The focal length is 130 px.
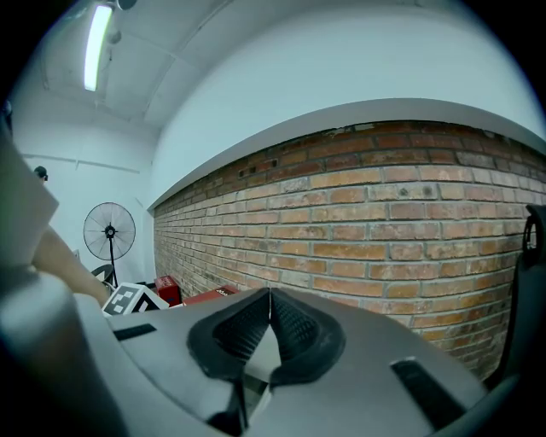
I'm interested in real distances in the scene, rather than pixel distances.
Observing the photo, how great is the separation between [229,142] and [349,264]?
615mm

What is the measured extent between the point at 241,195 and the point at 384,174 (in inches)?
22.08

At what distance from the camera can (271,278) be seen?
48.4cm

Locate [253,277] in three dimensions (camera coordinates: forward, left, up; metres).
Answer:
(0.531, 0.087, -0.260)

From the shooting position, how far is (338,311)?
6.4 centimetres

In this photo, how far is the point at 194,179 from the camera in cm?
75.0

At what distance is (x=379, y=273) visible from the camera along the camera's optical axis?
0.298 meters

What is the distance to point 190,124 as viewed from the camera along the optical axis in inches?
29.04

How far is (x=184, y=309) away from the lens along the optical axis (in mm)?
60

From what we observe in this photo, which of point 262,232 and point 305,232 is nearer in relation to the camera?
point 305,232

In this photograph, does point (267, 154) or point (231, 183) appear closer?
point (267, 154)

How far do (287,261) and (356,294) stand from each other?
10.08 inches

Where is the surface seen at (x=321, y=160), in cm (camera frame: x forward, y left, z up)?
(40.9, -16.4, 20.2)

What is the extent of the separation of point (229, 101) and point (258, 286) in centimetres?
89.1

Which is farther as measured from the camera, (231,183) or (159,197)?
(159,197)

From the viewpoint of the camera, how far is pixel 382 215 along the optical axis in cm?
30.7

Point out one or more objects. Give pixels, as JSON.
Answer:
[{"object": "fan", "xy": [109, 233]}, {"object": "brick wall", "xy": [409, 231]}]

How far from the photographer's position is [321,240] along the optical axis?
15.71 inches
